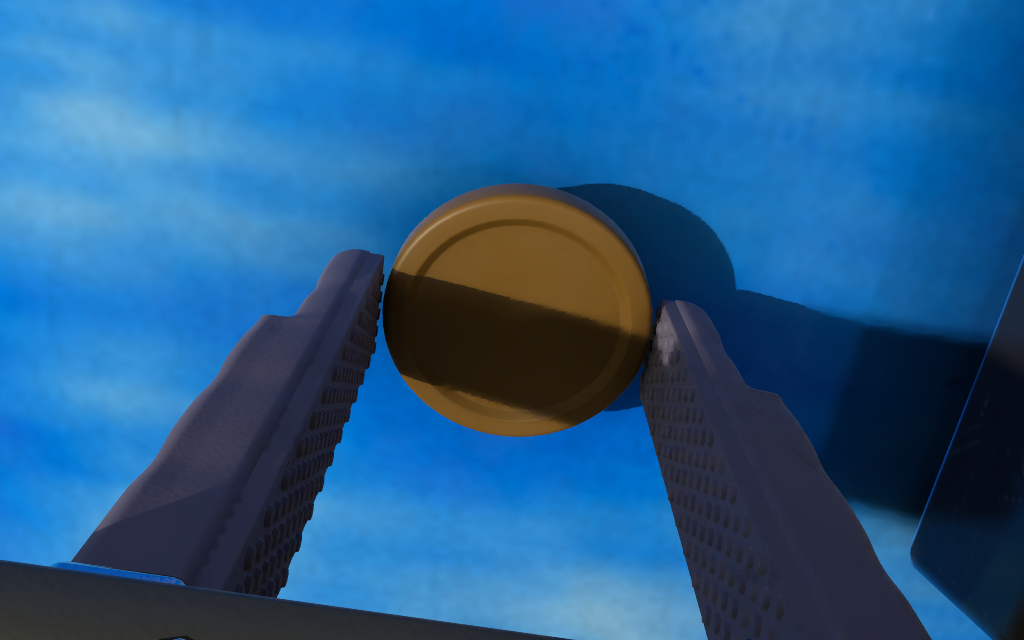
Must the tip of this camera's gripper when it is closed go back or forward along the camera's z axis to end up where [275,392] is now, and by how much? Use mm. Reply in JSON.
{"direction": "back", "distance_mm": 76}

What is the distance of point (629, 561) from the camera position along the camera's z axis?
0.259m

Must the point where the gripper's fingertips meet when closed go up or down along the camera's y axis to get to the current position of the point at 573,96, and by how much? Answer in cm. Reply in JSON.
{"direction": "up", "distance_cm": 5.4}

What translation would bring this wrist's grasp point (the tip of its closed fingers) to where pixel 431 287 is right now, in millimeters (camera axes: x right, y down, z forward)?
(-18, -8, -10)

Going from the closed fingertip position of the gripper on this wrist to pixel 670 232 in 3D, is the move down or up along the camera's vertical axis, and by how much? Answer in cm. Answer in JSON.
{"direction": "up", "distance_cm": 2.3}

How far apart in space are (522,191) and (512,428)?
0.188 feet

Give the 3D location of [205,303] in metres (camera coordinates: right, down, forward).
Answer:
(-0.079, -0.004, 0.231)

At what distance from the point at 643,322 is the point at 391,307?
0.183 ft

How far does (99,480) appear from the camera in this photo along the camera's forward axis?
251 millimetres

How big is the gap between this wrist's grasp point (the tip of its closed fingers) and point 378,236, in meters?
0.044

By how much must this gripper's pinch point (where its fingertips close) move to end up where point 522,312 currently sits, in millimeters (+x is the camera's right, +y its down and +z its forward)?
(2, -3, -8)

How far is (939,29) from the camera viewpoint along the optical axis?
0.205m

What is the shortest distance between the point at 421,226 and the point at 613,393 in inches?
2.29

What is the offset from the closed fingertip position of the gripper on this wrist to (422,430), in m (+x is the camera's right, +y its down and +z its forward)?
(-0.025, 0.029, 0.036)

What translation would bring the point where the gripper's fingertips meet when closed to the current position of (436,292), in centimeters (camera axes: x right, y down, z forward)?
(-1.7, -0.7, -1.0)

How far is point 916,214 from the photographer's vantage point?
22.0cm

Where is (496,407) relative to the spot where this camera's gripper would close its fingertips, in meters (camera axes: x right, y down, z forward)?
(-0.004, 0.020, 0.003)

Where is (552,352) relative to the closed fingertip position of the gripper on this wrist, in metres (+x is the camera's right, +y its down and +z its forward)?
(0.008, 0.006, -0.004)

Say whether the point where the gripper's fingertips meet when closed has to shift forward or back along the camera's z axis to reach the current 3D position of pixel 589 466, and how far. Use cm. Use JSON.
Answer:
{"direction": "forward", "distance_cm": 3.9}

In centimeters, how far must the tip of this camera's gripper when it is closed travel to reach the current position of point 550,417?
2.3
